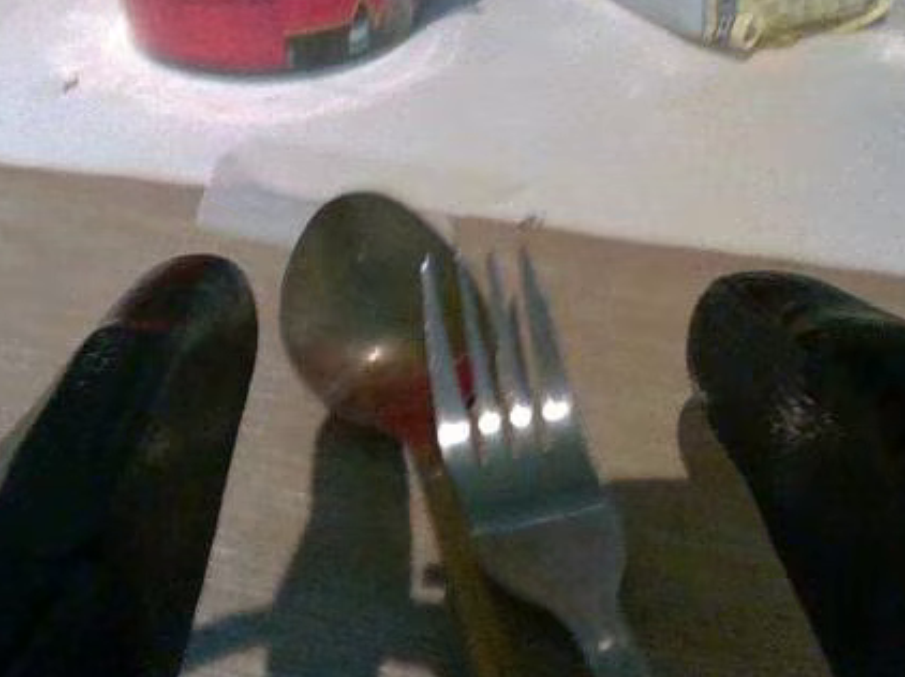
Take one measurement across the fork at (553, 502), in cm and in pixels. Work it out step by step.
True span ≈ 2.2 cm
Opposite edges: (470, 530), (600, 487)
Span in the image = √((600 − 470)² + (530 − 487)²) = 137 px
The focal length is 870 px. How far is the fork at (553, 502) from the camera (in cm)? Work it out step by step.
Depth = focal length × true span / span in the image = 870 × 2.2 / 137 = 14.0 cm
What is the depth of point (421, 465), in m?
0.15
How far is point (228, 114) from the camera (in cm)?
25.4
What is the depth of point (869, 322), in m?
0.08
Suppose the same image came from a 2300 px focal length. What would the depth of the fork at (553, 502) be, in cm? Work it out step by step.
Depth = focal length × true span / span in the image = 2300 × 2.2 / 137 = 36.9 cm
